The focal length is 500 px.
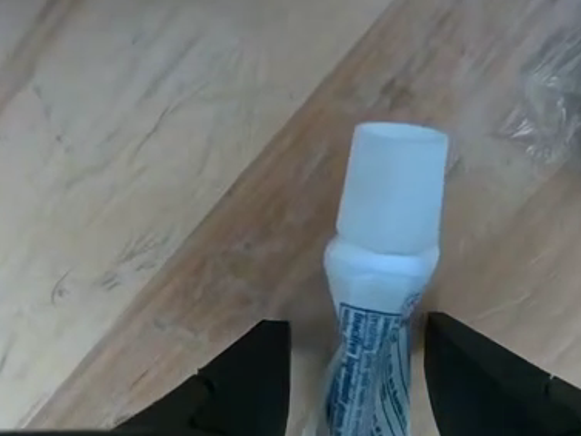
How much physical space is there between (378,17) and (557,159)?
0.153ft

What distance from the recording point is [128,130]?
0.348 ft

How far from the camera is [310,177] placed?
10.5 cm

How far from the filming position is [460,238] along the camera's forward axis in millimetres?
106

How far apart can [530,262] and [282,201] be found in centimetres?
5.6

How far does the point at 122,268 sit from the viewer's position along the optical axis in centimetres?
11.3

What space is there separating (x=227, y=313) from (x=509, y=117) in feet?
0.24

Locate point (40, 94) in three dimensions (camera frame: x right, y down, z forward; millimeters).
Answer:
(-51, -25, 105)

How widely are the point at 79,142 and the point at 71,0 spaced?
28mm

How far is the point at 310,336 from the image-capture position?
0.366ft

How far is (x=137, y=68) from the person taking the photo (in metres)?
0.10

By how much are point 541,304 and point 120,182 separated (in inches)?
3.79

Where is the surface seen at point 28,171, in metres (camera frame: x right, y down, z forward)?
(-0.056, -0.010, 0.109)

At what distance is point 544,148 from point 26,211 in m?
0.11

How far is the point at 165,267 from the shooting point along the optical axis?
0.11 m

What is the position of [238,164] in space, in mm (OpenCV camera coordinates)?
(-11, -11, 106)

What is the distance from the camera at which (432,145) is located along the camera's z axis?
0.295 feet

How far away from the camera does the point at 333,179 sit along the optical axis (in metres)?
0.10

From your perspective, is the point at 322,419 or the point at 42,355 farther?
the point at 42,355

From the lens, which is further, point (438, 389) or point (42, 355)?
point (42, 355)
